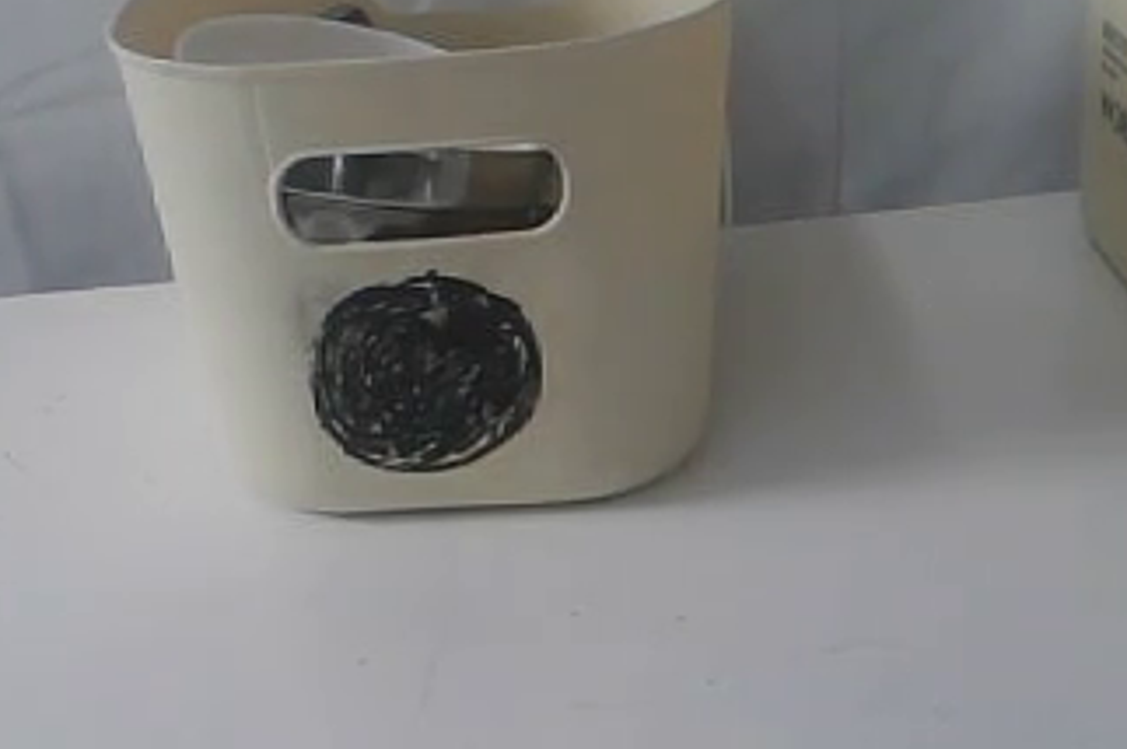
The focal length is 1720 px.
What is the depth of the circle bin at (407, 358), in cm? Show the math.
Actual size ≈ 15.7 cm
Opposite edges: (158, 205), (721, 170)
Apparent size = √((721 − 158)² + (205 − 170)²) = 564 px
Depth = focal length × actual size / apparent size = 1720 × 15.7 / 564 = 47.9 cm
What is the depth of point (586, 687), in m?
0.447
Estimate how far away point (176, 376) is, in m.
0.639
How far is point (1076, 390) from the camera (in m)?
0.563
